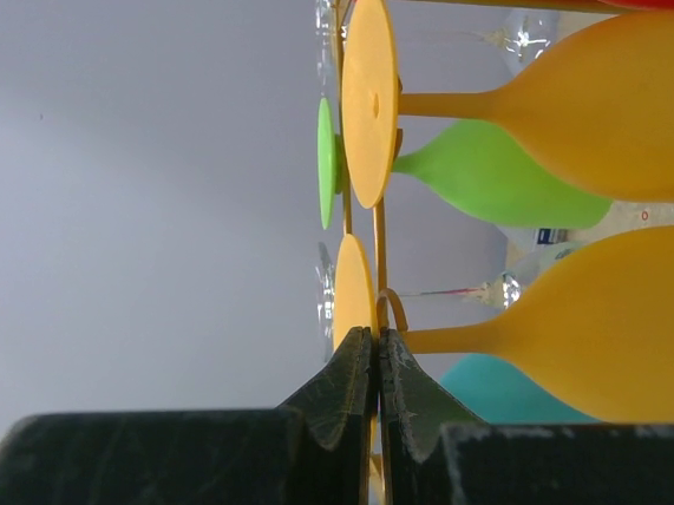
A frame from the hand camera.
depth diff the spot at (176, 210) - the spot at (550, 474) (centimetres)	76.8
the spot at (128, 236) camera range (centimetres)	80.3
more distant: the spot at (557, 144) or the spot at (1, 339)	spot at (1, 339)
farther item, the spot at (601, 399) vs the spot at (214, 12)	spot at (214, 12)
